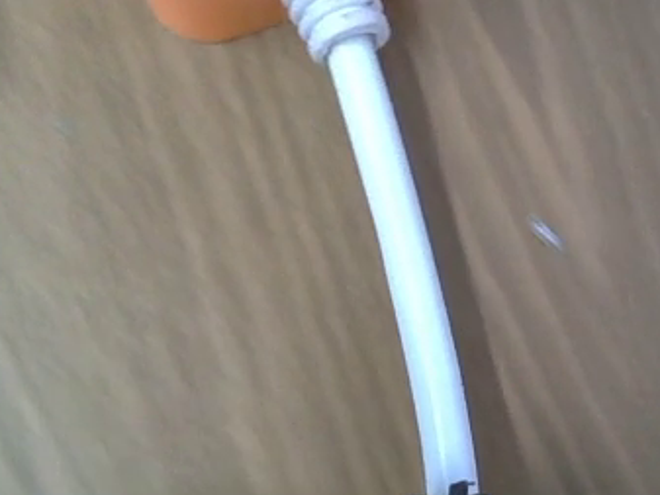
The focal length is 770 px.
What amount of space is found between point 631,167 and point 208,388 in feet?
0.254

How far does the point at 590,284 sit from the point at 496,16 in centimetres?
4.8

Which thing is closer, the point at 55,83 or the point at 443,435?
the point at 443,435

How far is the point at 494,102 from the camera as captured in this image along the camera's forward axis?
0.125 m

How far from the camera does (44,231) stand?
0.387 feet

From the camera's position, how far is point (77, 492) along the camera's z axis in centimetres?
11.2

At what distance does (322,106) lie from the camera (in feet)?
0.406

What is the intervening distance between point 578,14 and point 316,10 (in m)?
0.049

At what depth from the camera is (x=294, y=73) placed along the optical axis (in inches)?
4.89

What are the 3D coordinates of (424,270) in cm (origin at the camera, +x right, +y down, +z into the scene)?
(1.3, 0.3, 10.5)

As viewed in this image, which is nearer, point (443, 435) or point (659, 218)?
point (443, 435)

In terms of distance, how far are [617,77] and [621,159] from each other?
15mm

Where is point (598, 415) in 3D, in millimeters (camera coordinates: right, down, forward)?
(43, 27, 117)

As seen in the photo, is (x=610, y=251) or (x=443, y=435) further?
(x=610, y=251)

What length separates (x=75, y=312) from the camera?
0.116m

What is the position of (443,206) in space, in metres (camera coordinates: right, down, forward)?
(0.018, -0.007, 0.122)

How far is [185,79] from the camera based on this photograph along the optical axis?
0.404 feet

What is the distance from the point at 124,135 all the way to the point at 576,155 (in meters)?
0.072

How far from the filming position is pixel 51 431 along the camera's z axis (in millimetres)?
113

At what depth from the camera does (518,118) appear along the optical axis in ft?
0.411

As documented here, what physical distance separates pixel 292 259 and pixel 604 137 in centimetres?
5.6
